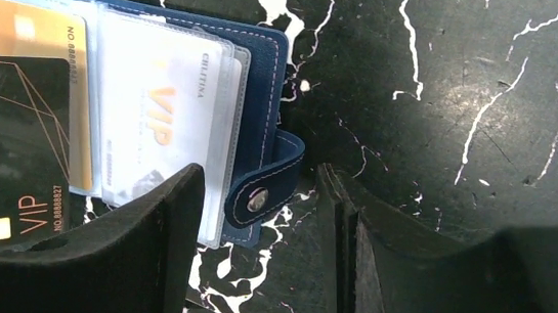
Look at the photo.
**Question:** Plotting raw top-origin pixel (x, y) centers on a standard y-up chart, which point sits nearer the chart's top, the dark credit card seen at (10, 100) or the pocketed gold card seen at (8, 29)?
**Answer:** The dark credit card

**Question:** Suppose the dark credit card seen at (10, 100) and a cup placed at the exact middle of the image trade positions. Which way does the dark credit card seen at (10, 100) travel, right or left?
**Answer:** Right

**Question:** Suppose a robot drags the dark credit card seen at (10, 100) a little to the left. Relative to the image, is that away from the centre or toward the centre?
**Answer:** Away from the centre

